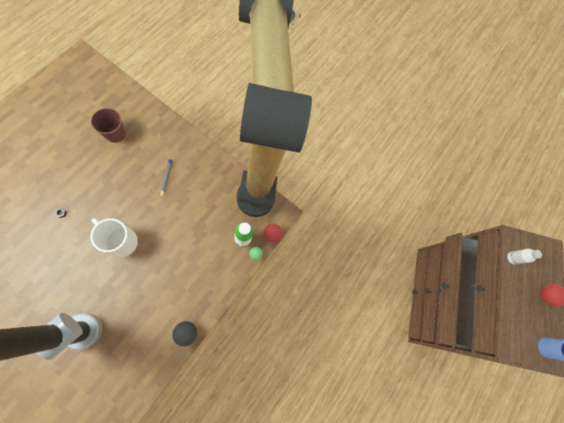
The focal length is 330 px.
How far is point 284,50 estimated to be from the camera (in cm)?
57.7

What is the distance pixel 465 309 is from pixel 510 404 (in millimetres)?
795

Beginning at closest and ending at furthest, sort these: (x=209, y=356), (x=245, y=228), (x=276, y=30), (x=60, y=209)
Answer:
(x=276, y=30) < (x=245, y=228) < (x=60, y=209) < (x=209, y=356)

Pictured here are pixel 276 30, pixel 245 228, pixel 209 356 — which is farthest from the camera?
pixel 209 356

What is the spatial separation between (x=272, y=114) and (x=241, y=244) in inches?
22.38

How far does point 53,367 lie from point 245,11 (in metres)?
1.002

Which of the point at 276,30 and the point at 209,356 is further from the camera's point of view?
the point at 209,356

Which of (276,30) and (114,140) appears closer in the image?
(276,30)

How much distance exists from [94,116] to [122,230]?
353mm

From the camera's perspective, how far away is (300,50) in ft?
7.239

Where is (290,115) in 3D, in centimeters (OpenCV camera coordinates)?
(1.3, -14.6, 50.8)

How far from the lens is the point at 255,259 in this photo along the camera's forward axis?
1.023 meters

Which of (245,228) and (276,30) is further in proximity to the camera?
(245,228)

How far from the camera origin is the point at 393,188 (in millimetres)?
2040

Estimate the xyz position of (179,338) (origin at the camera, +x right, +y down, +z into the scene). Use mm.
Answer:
(-276, 342, 899)

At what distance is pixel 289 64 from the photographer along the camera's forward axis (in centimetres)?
57.6

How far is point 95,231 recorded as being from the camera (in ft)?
2.977

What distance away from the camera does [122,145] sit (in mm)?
1080

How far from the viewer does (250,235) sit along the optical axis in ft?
3.090

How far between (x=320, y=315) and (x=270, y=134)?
1.446 m

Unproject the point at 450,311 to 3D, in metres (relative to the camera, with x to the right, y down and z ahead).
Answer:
(0.706, 0.418, 1.399)

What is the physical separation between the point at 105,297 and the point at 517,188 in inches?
94.53

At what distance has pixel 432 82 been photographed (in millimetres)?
2294
